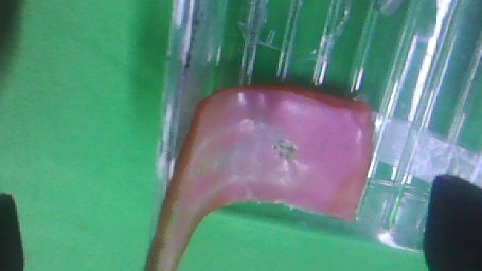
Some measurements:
### Do we move right or left to line up with the slice located at <274, 144>?
Right!

### camera to the slice located at <274, 144> distance pls
(in centimetres)
Roughly 17 cm from the viewpoint.

